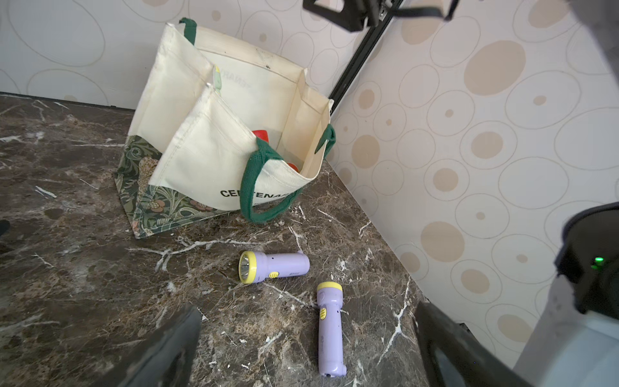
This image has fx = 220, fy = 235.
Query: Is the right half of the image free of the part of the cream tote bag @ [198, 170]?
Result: yes
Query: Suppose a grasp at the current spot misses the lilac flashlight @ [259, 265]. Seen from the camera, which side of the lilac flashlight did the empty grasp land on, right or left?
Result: right
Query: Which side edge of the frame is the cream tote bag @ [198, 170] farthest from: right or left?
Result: right
